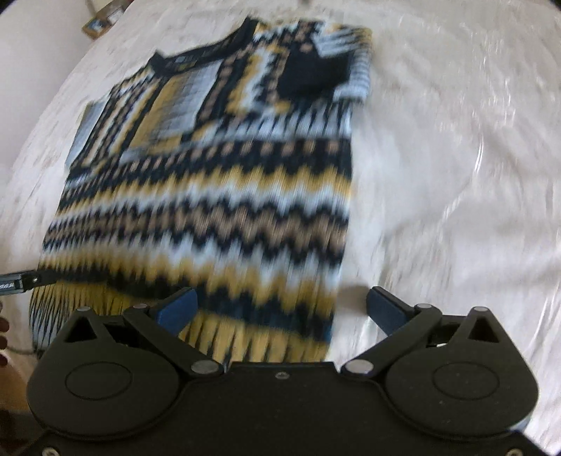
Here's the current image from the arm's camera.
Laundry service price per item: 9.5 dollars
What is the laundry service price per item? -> The laundry service price is 9.5 dollars per item.
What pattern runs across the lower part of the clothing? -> Zigzag stripes
the depth at point <278, 287>? No need to be exact. -> About 151 millimetres.
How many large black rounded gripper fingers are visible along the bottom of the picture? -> There are two large black gripper fingers.
what depth is the white cloth @ <438, 176> at
No need to be exact. -> Around 155 millimetres.
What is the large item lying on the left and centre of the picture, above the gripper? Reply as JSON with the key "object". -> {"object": "folded garment"}
Which is closer to the camera if you compare the sweater @ <216, 196> and point <90, 399>? -> Point <90, 399> is in front.
